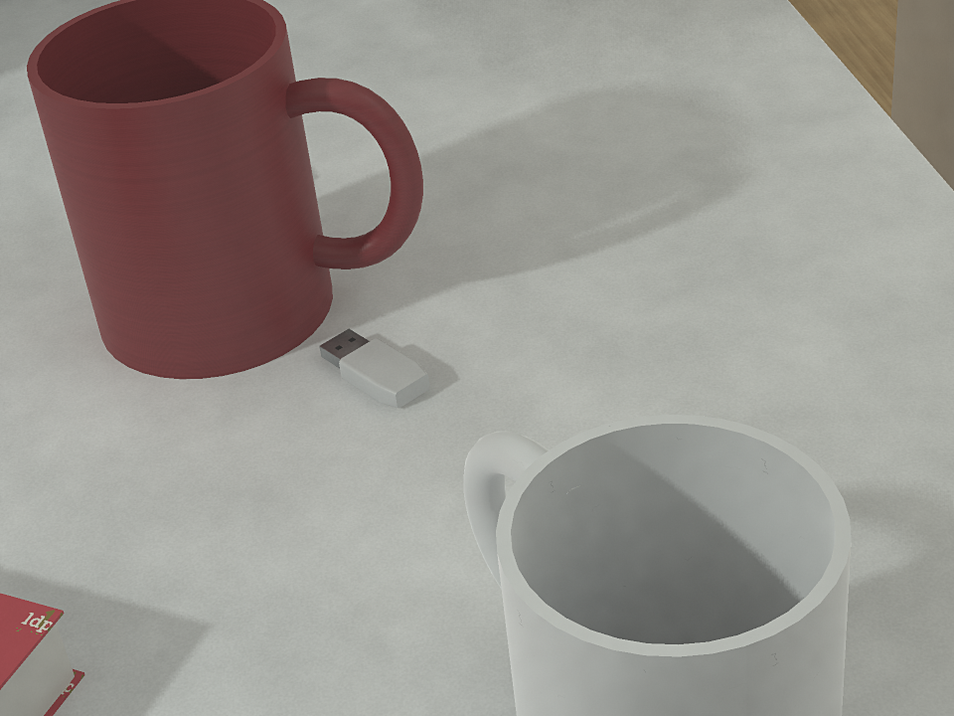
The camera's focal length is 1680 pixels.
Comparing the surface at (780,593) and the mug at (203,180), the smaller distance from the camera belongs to the surface at (780,593).
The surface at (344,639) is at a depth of 0.425 m.
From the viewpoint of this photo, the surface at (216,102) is 0.470 m away.
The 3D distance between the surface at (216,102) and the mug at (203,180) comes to 0.024 m.
